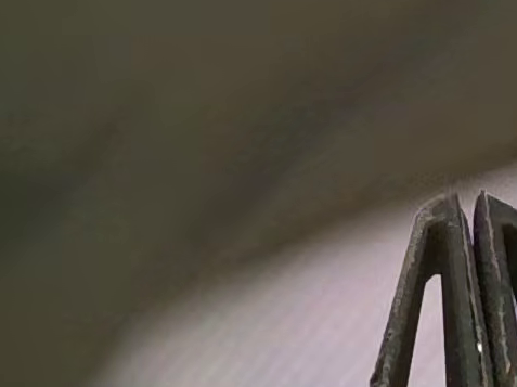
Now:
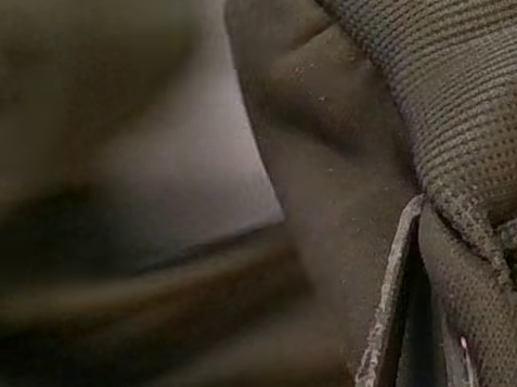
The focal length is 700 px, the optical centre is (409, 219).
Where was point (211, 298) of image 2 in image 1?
out of view
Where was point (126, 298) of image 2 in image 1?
out of view
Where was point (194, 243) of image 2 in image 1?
out of view
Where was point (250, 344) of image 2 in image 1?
out of view
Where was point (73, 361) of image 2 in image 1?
out of view
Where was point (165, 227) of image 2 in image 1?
out of view
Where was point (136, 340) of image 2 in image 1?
out of view
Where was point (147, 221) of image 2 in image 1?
out of view
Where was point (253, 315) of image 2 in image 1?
out of view
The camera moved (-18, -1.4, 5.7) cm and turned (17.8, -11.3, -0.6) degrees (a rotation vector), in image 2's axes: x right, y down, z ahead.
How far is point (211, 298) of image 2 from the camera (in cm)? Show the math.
In image 1: out of view, so can't triangulate
Depth ≈ 28.2 cm
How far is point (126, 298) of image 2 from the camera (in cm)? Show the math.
In image 1: out of view, so can't triangulate
Depth ≈ 28.4 cm
